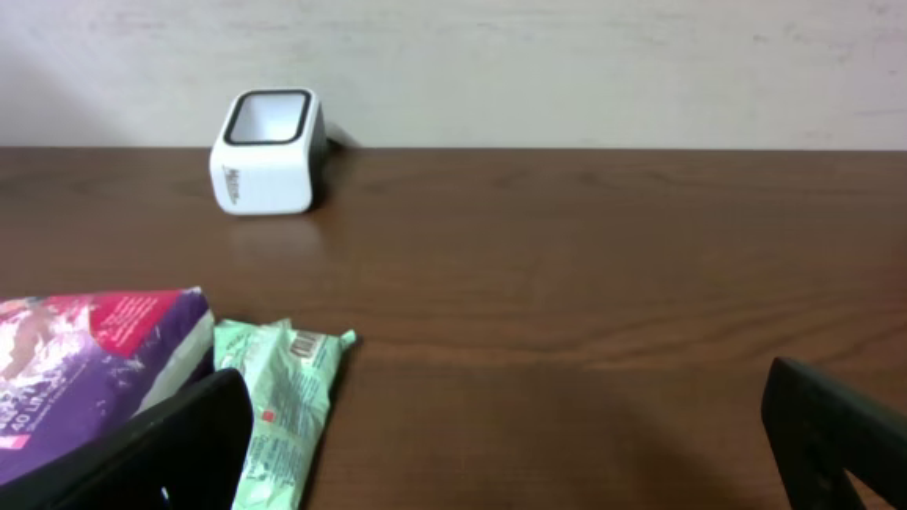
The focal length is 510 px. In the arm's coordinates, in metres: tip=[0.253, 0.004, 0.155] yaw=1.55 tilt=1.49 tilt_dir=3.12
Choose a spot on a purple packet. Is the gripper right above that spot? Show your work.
Purple packet: at (102, 352)
Where the gripper would land: below the image
Offset right in the image ~ -0.198 m
Offset up in the image ~ 0.119 m
Image right, in the arm's axes = (cos(yaw), sin(yaw)) = (cos(1.55), sin(1.55)) = (0.021, 1.000)
Image up, in the arm's axes = (-sin(yaw), cos(yaw)) = (-1.000, 0.021)
Move = offset right * image right + offset up * image up = -0.198 * (0.021, 1.000) + 0.119 * (-1.000, 0.021) = (-0.123, -0.196) m
Goal = tip + move = (0.253, 0.004) + (-0.123, -0.196) = (0.130, -0.192) m
Length of the move = sqrt((-0.123)**2 + (-0.196)**2) = 0.231 m
Lined up (within 0.02 m)? 0.231 >= 0.02, so no
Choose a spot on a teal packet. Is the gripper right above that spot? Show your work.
Teal packet: at (284, 358)
Where the gripper would land: below the image
Offset right in the image ~ -0.121 m
Offset up in the image ~ 0.143 m
Image right, in the arm's axes = (cos(yaw), sin(yaw)) = (cos(1.55), sin(1.55)) = (0.021, 1.000)
Image up, in the arm's axes = (-sin(yaw), cos(yaw)) = (-1.000, 0.021)
Move = offset right * image right + offset up * image up = -0.121 * (0.021, 1.000) + 0.143 * (-1.000, 0.021) = (-0.146, -0.118) m
Goal = tip + move = (0.253, 0.004) + (-0.146, -0.118) = (0.107, -0.114) m
Length of the move = sqrt((-0.146)**2 + (-0.118)**2) = 0.188 m
Lined up (within 0.02 m)? 0.188 >= 0.02, so no
